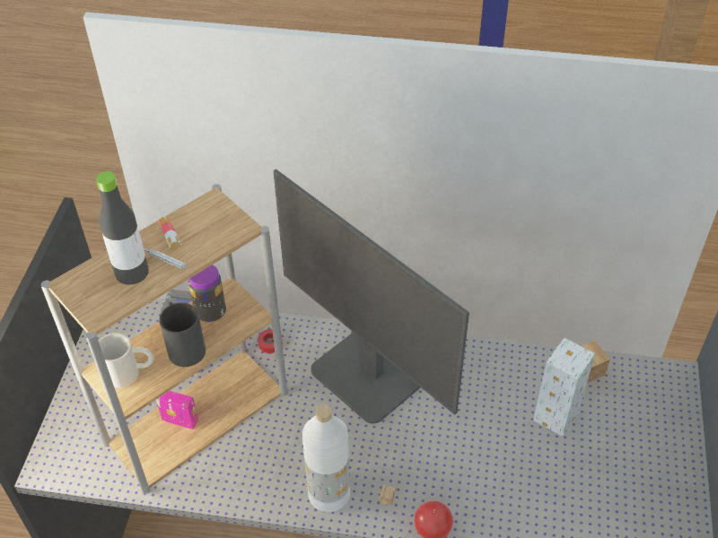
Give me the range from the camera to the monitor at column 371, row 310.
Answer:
6.6 ft
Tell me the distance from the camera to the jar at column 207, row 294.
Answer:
6.3 ft
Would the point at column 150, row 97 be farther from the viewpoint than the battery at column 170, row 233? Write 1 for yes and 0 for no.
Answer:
1
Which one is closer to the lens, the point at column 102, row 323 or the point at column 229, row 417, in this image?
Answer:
the point at column 102, row 323
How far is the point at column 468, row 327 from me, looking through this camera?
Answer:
9.2 ft
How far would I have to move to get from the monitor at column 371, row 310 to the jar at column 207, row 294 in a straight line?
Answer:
1.1 ft
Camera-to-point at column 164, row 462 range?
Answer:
6.8 ft
